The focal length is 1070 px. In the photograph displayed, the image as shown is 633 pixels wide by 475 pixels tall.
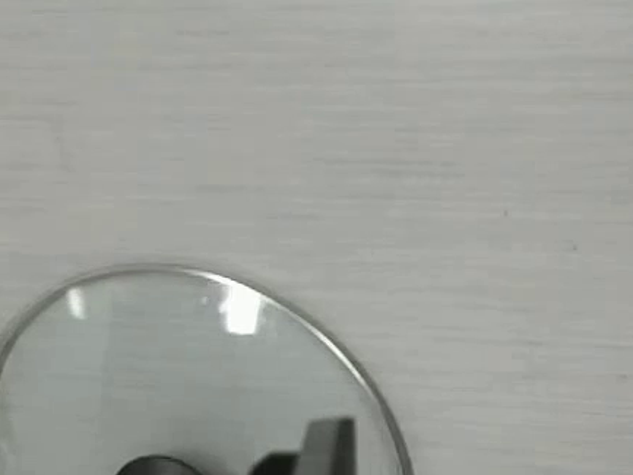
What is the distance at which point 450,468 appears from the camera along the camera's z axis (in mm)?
540

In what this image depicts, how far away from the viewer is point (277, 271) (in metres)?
0.544

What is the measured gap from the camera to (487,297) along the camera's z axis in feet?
1.680

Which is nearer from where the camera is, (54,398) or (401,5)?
(401,5)

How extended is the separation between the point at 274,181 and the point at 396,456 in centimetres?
15.1

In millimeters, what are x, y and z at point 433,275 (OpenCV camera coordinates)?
(57, 18, 517)

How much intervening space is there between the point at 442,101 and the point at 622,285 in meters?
0.120

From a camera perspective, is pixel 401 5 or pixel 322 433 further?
pixel 401 5

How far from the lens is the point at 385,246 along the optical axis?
521mm

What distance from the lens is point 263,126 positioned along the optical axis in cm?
52.8

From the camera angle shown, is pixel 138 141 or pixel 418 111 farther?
pixel 138 141

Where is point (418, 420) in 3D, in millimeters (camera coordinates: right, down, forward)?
(52, 93, 538)

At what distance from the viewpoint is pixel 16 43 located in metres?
0.559

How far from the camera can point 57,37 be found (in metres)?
0.551

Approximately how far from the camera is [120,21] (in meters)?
0.537

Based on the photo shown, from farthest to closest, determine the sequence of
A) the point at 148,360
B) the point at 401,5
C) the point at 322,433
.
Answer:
1. the point at 148,360
2. the point at 401,5
3. the point at 322,433

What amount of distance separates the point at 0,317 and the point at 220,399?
0.134 m

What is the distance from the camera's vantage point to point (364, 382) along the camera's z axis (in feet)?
1.753

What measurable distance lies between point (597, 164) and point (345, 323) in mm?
147

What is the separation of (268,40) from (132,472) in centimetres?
22.5

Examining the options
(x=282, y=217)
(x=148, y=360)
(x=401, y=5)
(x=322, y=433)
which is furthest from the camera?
(x=148, y=360)

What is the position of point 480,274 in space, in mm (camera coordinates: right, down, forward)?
(79, 17, 510)

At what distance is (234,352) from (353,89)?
14.8cm
